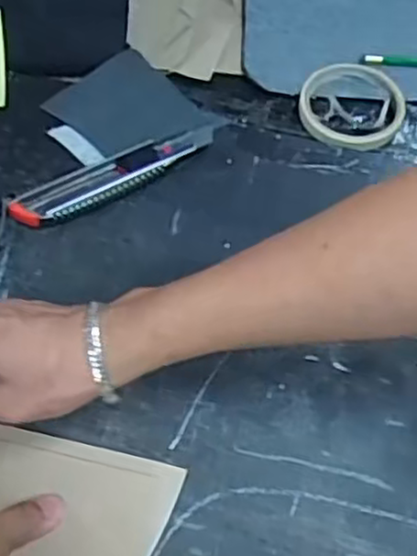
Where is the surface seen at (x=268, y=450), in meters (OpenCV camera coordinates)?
(0.039, 0.112, 0.460)

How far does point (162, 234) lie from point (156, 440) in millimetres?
161

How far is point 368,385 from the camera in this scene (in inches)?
19.04

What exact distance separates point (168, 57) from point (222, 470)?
38.1 centimetres

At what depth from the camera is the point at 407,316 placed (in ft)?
1.183

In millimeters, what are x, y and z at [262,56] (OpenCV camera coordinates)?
(49, -198, 662)

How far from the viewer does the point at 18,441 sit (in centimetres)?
45.8

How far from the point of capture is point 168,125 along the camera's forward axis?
1.954 ft

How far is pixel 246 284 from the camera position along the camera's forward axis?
0.375 metres

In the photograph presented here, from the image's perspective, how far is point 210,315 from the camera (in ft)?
1.246

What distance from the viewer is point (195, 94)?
64.9 cm

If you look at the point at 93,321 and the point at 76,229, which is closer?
the point at 93,321

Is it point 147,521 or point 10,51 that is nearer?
point 147,521

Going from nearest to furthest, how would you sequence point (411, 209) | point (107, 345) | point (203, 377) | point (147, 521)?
point (411, 209) < point (107, 345) < point (147, 521) < point (203, 377)

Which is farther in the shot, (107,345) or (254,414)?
(254,414)

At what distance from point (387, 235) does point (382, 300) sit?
0.034 metres

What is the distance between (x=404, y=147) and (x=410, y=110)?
0.044m

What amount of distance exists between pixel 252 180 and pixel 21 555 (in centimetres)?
32.4

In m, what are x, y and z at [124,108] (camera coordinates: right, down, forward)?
(-0.070, -0.139, 0.606)

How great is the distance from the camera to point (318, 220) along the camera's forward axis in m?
0.366

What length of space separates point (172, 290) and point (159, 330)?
0.079ft

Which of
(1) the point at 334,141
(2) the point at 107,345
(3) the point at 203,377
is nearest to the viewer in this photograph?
(2) the point at 107,345

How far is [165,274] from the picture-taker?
53.0 cm
